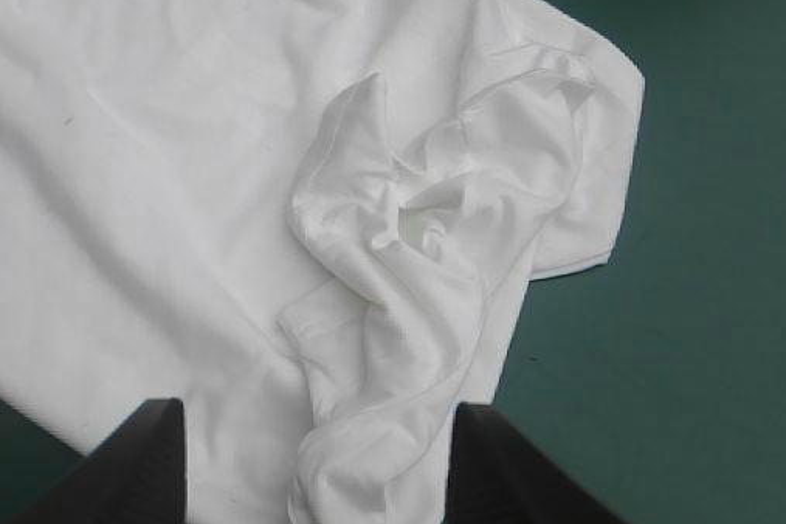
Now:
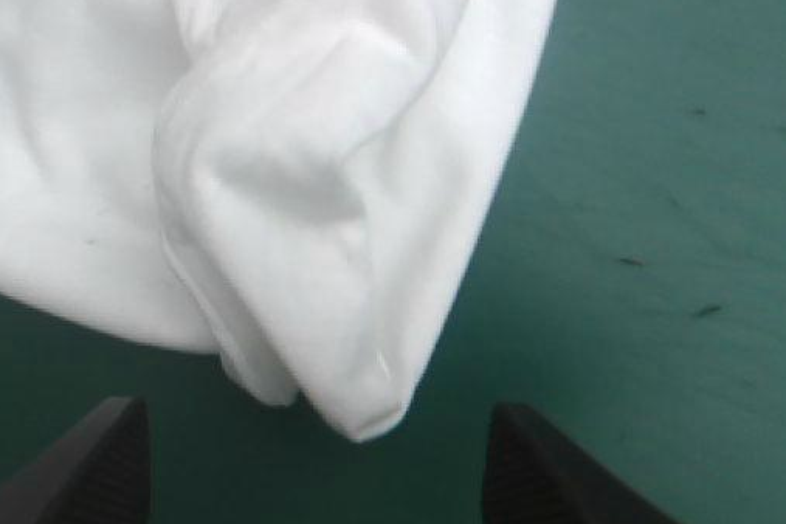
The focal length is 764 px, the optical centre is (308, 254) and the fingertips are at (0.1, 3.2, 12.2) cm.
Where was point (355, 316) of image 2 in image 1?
out of view
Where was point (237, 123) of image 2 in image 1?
[341, 459]
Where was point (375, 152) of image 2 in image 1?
[393, 482]
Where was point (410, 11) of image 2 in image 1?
[419, 426]
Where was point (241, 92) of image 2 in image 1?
[343, 445]
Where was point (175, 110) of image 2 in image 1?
[310, 445]
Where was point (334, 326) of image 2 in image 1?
out of view
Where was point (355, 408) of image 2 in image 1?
out of view
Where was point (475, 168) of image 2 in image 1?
[435, 499]
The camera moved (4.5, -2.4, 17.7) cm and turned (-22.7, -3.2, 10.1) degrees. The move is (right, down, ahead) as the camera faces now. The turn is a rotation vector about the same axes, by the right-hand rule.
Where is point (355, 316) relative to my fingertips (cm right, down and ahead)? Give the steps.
Same point in image 1: out of view, so can't triangulate
Depth by eye ≈ 15.0 cm
Right of the camera = (x − centre x) × depth ÷ focal length = (355 − 308) × 15.0 ÷ 764 = 0.9 cm
Down from the camera = (y − centre y) × depth ÷ focal length = (316 − 254) × 15.0 ÷ 764 = 1.2 cm
From the fingertips = (right, down, depth) − fingertips = (0.9, 1.2, 15.0) − (0.1, 3.2, 12.2) = (0.8, -2.0, 2.8) cm
Between the fingers? no
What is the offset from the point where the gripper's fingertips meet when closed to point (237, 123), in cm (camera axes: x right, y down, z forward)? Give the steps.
Same point in image 1: (341, 459)
Lens distortion: small
Without the rotation = (341, 459) rotated by (22.7, 3.2, -10.1) degrees = (391, 140)
Disparity in x = 391 − 237 = 154 px
Pixels from centre = 391 − 308 = 83 px
Depth = (focal length × move right − pixels from centre × move ahead) ÷ disparity = (764 × 4.5 − 83 × 17.7) ÷ 154 = (3438 − 1469.1) ÷ 154 = 1968.9 ÷ 154 = 12.8 cm
Right of the camera = (x − centre x) × depth ÷ focal length = (237 − 308) × 12.8 ÷ 764 = -1.2 cm
Down from the camera = (y − centre y) × depth ÷ focal length = (123 − 254) × 12.8 ÷ 764 = -2.2 cm
From the fingertips = (right, down, depth) − fingertips = (-1.2, -2.2, 12.8) − (0.1, 3.2, 12.2) = (-1.3, -5.4, 0.6) cm
Between the fingers? no
